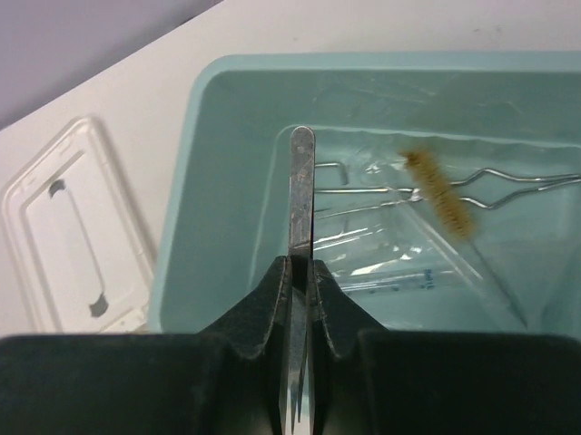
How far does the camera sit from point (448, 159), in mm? 330 mm
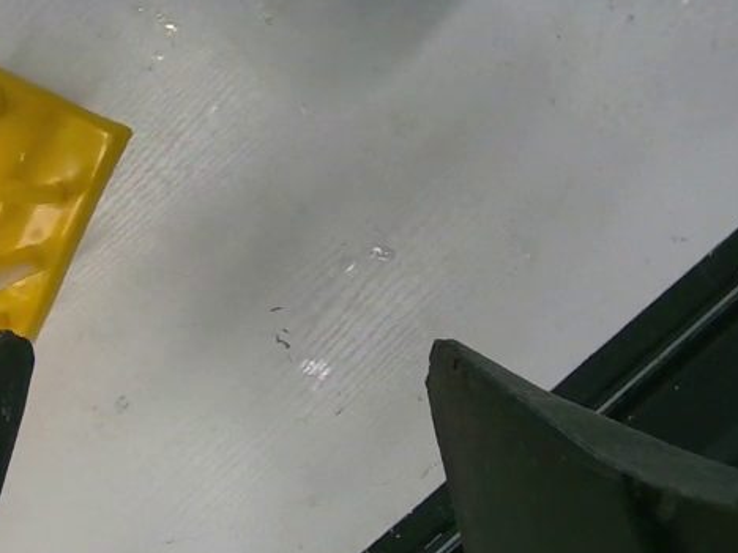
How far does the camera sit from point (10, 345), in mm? 128 mm
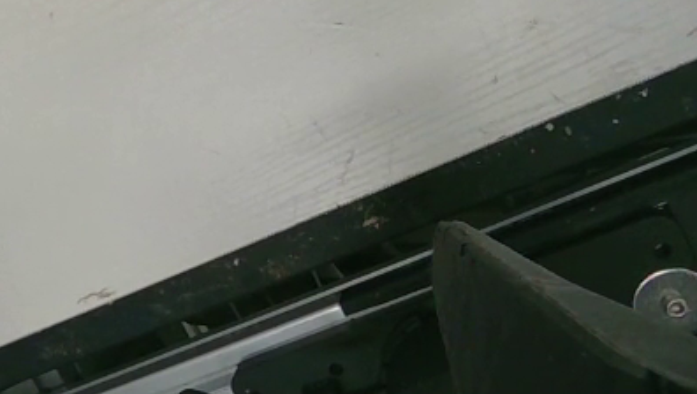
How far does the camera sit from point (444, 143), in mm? 320 mm
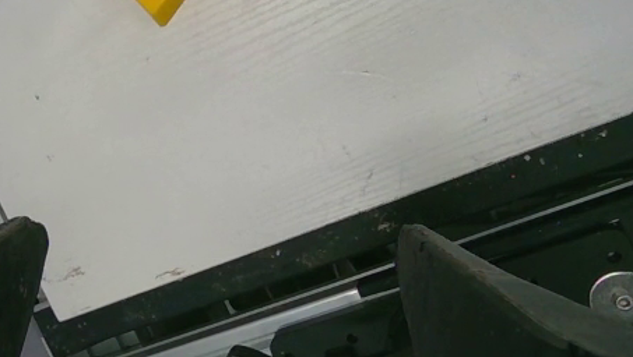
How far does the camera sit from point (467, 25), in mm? 313 mm
